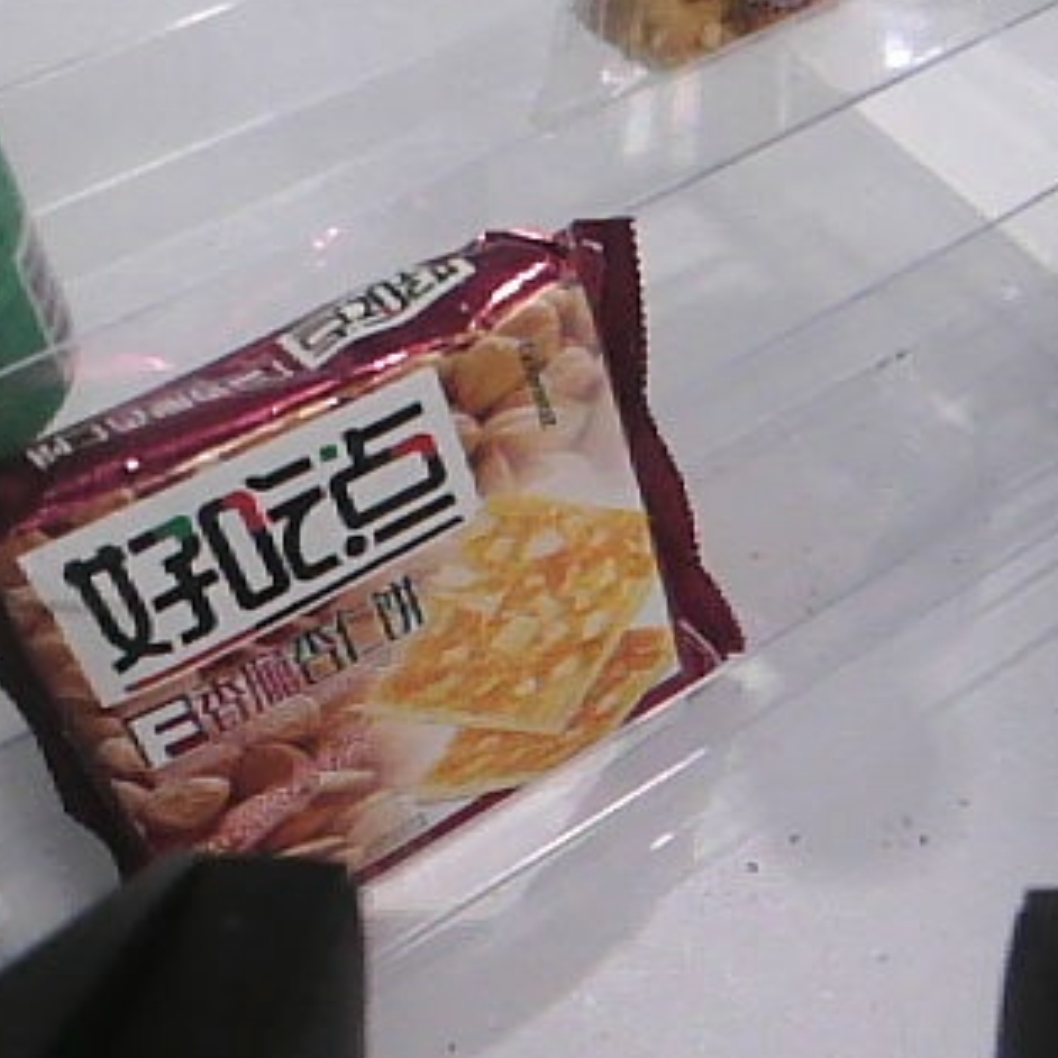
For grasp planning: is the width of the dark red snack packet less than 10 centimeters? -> no
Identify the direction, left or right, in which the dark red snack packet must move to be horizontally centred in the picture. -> right
